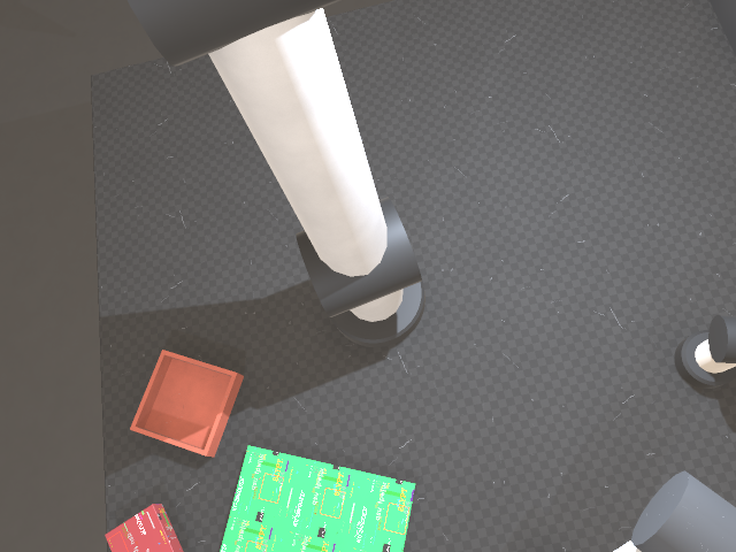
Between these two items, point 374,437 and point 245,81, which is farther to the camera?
point 374,437

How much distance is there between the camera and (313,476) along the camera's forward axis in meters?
0.814

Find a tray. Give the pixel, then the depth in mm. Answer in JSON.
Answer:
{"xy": [188, 403], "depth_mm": 880}

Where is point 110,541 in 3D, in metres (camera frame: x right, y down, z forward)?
(-0.336, 0.347, 0.807)

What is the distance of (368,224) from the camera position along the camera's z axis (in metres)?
0.602

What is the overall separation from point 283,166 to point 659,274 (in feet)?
1.965

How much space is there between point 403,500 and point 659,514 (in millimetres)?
386

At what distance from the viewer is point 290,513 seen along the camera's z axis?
0.803 metres

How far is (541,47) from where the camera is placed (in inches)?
39.15

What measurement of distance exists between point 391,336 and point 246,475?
0.269 metres

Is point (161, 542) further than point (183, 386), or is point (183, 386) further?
point (183, 386)

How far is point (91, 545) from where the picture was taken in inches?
67.68

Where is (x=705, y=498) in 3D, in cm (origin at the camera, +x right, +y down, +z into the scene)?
(24.4, 16.1, 44.6)

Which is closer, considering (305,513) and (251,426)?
(305,513)

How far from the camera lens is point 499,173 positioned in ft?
3.063

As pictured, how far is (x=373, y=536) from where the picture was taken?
0.781 meters

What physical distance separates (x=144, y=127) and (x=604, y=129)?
0.746 meters

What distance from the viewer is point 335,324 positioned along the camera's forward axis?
858 millimetres
